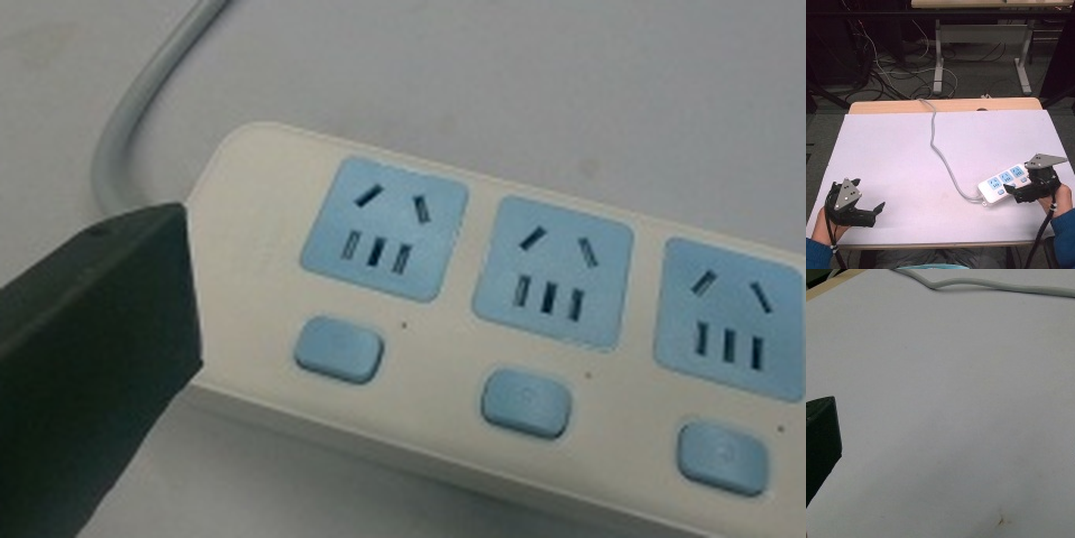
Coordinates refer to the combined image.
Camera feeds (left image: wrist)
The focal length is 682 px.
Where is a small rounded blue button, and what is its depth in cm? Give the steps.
Pixel: (522, 401)
Edges: (486, 390), (566, 416)
Span in the image = √((566 - 486)² + (416 - 390)²) = 84 px
Physical span ≈ 1.8 cm
Distance from the camera = focal length · physical span / span in the image = 682 · 1.8 / 84 = 14.6 cm
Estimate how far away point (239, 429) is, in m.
0.169
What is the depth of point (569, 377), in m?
0.150
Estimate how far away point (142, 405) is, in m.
0.077
